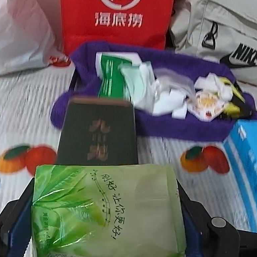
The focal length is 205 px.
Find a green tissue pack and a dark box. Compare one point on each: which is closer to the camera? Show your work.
Green tissue pack: pixel (104, 214), depth ≈ 8.6 cm
Dark box: pixel (98, 137), depth ≈ 20.1 cm
Compare the depths: 8.6 < 20.1
Closer to the camera: green tissue pack
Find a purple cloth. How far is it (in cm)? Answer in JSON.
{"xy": [191, 127], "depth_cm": 26.9}
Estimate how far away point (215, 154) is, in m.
0.274
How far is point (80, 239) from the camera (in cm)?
8.0
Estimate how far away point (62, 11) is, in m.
0.345
